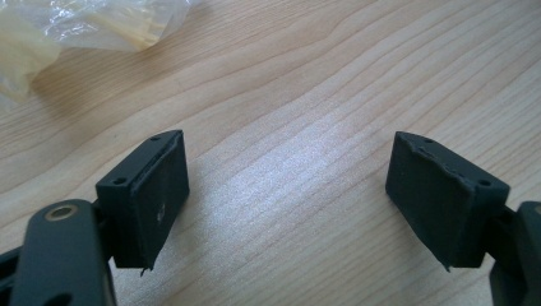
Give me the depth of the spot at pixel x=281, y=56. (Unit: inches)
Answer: It's 5.3 in away.
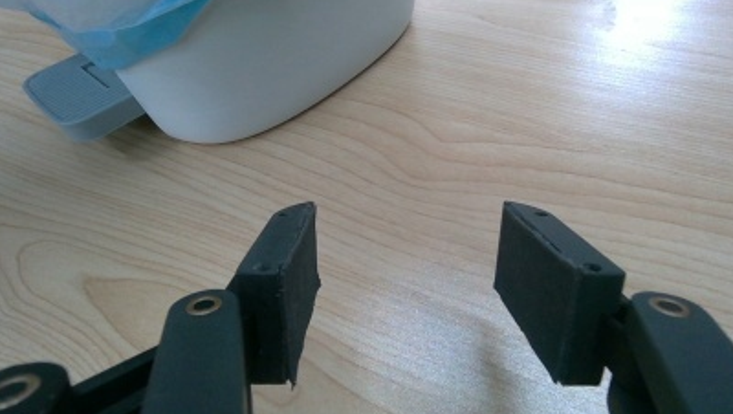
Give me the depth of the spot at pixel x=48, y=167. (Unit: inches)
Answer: It's 8.1 in away.
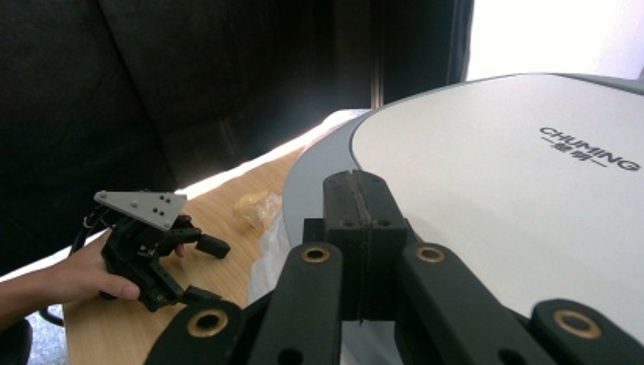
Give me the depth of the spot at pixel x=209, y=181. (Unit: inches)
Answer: It's 54.3 in away.
